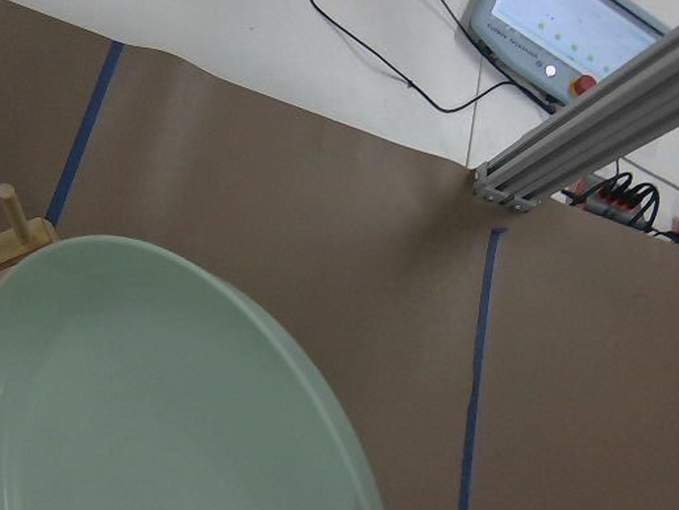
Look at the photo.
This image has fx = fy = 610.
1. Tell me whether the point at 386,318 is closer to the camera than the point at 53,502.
No
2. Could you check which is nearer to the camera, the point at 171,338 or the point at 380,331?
The point at 171,338
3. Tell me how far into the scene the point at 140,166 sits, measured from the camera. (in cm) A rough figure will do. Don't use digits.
Fifty-three centimetres
